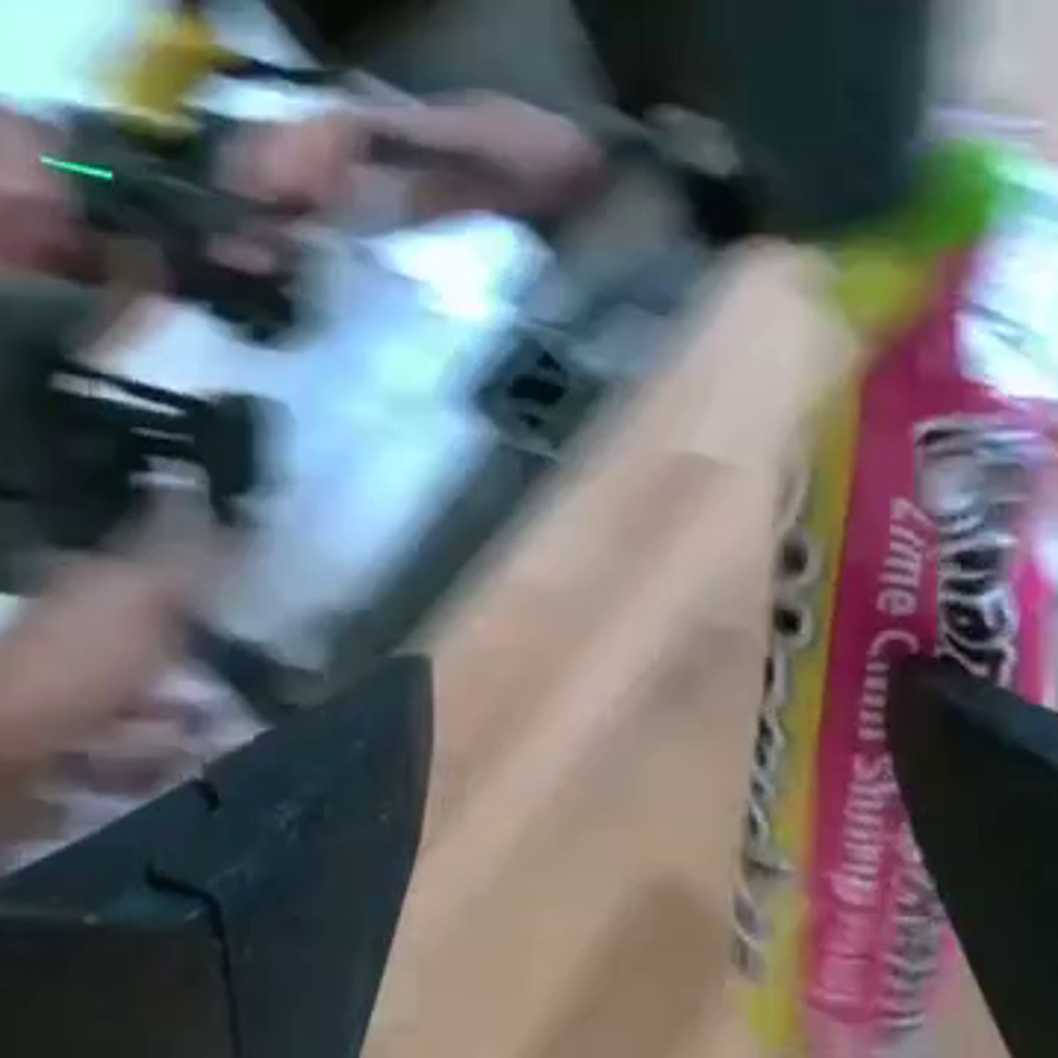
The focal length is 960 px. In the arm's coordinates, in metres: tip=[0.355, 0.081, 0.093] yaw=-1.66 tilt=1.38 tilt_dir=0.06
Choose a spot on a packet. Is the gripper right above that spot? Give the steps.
Packet: at (856, 632)
Spot straight below the gripper: below the image
Gap right in the image ≈ 0.020 m
Gap up in the image ≈ 0.002 m
Image right, in the arm's axes = (cos(yaw), sin(yaw)) = (cos(-1.66), sin(-1.66)) = (-0.089, -0.996)
Image up, in the arm's axes = (-sin(yaw), cos(yaw)) = (0.996, -0.089)
Move = gap right × image right + gap up × image up = 0.020 × (-0.089, -0.996) + 0.002 × (0.996, -0.089) = (0.000, -0.020) m
Goal = tip + move = (0.355, 0.081) + (0.000, -0.020) = (0.355, 0.061) m
Length of the move = √(0.000² + (-0.020)²) = 0.02000 m
Lined up (within 0.02 m)? 0.02000 ≥ 0.02, so no
